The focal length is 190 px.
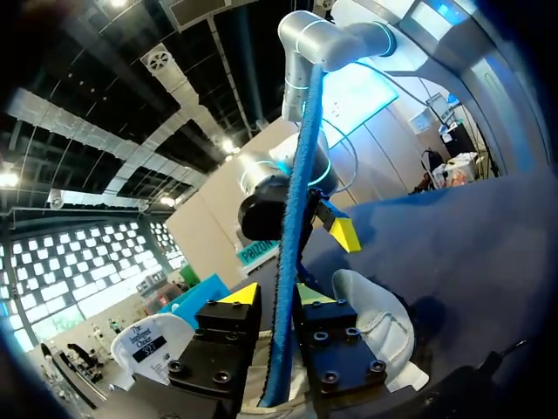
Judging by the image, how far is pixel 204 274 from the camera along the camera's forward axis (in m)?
2.48

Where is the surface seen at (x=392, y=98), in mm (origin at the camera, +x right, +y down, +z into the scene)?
(1114, -1117, 1262)

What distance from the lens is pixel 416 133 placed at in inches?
79.64

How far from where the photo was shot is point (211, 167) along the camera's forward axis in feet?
25.59

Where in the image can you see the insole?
(293, 244)

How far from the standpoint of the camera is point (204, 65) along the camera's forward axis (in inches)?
146.57

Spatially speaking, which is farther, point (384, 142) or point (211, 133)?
point (211, 133)

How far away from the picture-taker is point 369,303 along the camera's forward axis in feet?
0.31

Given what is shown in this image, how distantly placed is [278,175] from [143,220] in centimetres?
981.9

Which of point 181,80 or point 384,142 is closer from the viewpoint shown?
point 384,142

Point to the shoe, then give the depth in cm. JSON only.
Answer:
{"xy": [375, 323], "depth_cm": 8.5}

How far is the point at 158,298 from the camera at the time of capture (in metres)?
2.83

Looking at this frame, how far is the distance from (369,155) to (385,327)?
8.062 feet

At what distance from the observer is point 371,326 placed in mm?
84

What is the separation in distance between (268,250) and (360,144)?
1741mm

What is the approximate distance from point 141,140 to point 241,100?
12.552 ft

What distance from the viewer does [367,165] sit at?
2.12 metres

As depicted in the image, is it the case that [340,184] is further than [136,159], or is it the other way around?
[136,159]

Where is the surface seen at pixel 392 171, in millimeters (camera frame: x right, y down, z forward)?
(1549, -569, 2088)
